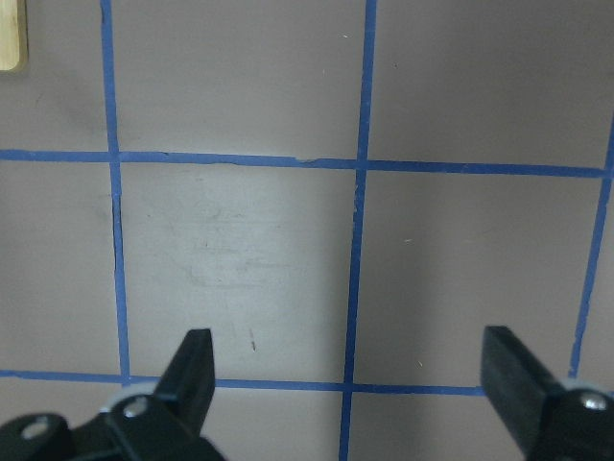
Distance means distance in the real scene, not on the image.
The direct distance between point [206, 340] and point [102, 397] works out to 430 mm.
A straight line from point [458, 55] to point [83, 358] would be 486 mm long.
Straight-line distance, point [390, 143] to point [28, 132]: 347 mm.
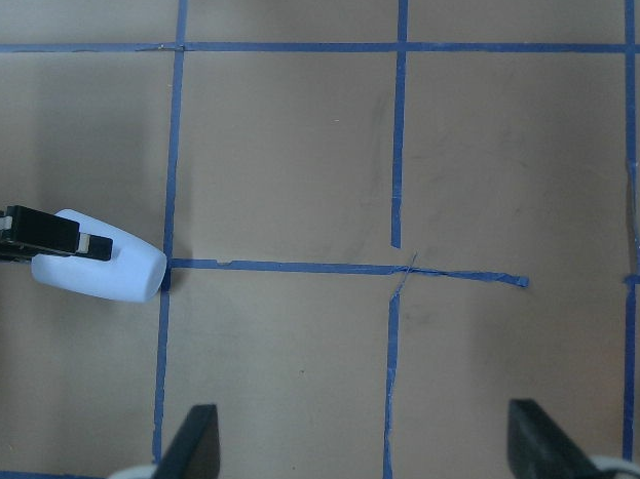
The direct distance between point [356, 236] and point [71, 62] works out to 374 mm.
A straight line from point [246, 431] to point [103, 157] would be 336 mm long.
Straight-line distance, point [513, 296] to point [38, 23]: 603 mm.
